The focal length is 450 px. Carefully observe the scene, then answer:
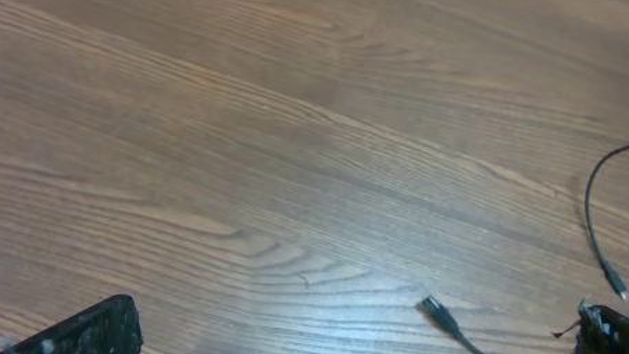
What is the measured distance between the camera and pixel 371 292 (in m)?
0.433

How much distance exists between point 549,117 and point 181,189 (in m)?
0.440

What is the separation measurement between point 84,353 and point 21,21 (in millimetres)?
548

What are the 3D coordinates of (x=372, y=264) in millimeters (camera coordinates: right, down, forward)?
(58, 86, 444)

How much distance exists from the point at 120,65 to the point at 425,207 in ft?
1.183

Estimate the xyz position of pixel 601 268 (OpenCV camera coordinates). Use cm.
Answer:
(31.5, 10.1, 46.3)

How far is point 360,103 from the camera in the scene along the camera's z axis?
51.6 centimetres

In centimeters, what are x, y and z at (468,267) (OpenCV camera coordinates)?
(15.9, 9.3, 45.1)

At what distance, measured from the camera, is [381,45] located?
55.4 centimetres

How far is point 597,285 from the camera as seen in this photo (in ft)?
1.493

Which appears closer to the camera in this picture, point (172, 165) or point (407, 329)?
point (407, 329)

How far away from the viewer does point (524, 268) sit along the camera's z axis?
0.455 metres

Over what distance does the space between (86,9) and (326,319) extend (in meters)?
0.431

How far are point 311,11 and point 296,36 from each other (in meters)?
0.046

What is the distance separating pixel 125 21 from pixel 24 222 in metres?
0.241

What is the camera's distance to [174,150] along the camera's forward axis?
0.472m

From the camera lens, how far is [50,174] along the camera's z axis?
0.451 meters

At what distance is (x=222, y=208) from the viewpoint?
0.453 metres

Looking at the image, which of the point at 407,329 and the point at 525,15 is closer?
the point at 407,329

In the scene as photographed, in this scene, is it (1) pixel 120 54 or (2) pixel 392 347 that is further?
(1) pixel 120 54

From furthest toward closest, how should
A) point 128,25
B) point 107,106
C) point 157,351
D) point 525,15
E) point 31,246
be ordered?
point 525,15, point 128,25, point 107,106, point 31,246, point 157,351

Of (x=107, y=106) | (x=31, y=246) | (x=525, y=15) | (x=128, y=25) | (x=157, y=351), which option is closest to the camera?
(x=157, y=351)

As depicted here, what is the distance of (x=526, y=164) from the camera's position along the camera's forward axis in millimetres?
506
